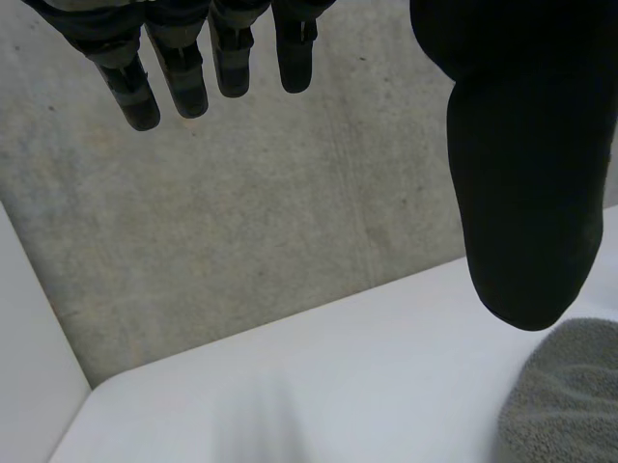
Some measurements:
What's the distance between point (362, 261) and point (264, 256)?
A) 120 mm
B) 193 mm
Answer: B)
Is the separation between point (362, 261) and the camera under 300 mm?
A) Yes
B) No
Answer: B)
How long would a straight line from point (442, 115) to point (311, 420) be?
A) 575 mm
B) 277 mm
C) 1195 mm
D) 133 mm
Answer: A)
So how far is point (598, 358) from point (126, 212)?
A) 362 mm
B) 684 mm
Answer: B)
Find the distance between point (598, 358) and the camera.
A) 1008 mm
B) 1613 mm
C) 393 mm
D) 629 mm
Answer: C)
